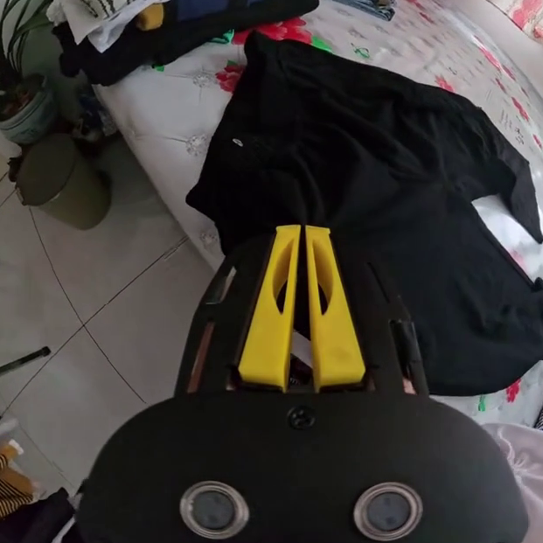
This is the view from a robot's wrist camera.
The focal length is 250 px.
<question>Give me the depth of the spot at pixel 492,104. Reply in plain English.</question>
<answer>Estimated at 21 inches.</answer>
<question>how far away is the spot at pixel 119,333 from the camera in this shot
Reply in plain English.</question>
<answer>Roughly 40 inches from the viewpoint.</answer>
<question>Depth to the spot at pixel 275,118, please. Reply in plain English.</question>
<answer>12 inches or so.</answer>
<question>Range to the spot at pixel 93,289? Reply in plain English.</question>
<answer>Around 40 inches.</answer>
